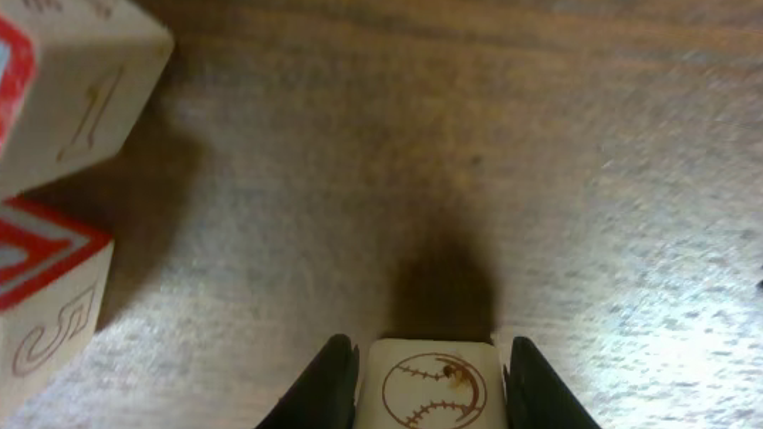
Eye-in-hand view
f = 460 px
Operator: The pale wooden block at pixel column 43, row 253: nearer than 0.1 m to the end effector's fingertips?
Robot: Yep
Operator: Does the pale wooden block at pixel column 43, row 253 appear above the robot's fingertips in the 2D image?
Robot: Yep
